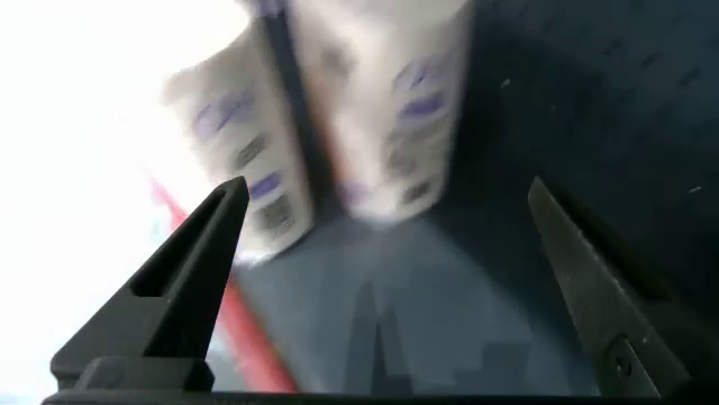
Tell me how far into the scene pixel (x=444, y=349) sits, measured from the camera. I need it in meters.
approx. 0.226 meters
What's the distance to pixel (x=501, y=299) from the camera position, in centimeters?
approx. 24.5 centimeters
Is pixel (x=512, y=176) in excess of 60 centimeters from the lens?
nope
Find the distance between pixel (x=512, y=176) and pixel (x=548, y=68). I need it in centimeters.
approx. 11.4 centimeters
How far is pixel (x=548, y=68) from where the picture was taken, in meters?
approx. 0.335 meters
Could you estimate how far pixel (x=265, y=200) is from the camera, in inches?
approx. 8.7 inches
